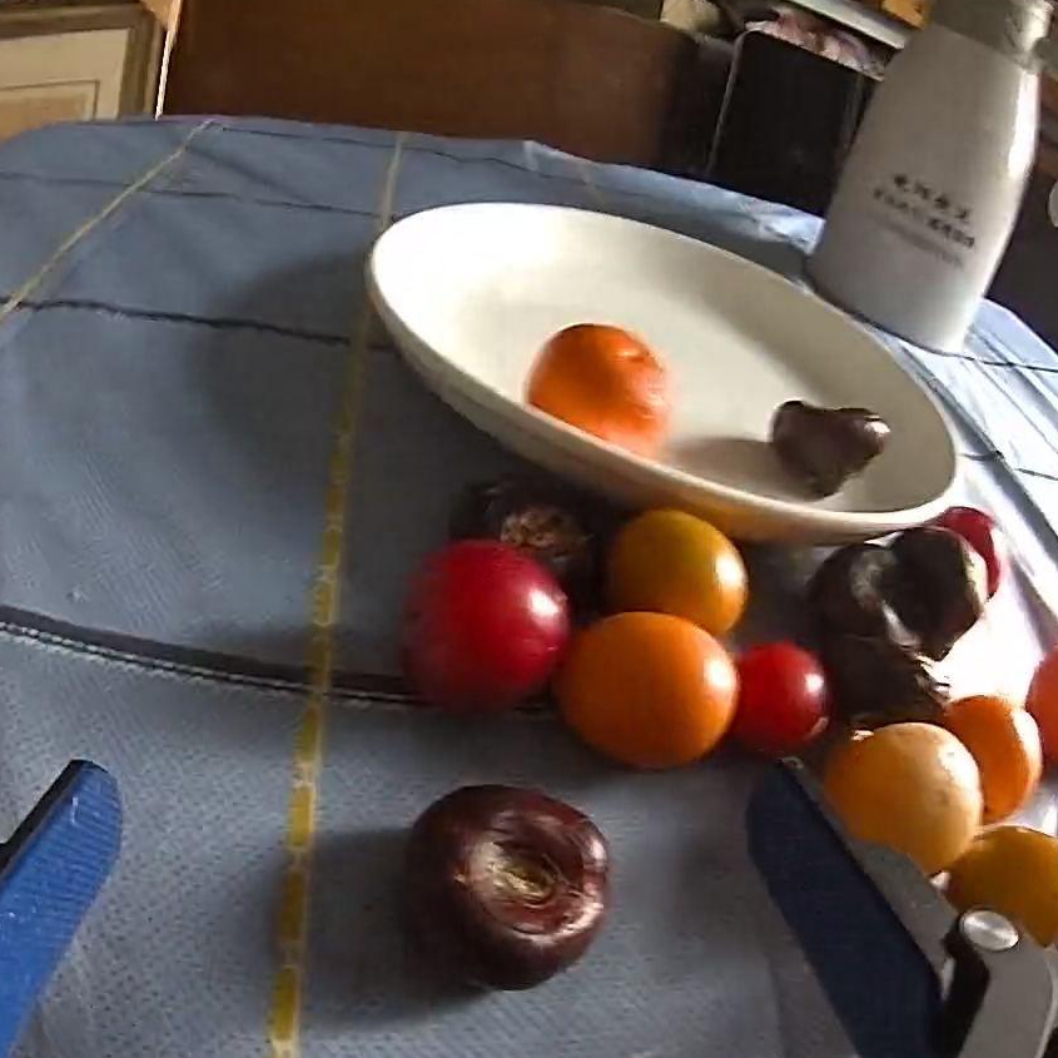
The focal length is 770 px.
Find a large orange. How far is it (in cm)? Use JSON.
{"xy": [647, 689], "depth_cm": 15.9}
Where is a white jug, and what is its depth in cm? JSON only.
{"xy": [933, 179], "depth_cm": 39.7}
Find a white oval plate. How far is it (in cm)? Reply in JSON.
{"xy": [475, 287], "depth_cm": 33.4}
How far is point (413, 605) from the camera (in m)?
0.170
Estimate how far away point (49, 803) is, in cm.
9.1
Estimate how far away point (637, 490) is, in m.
0.206
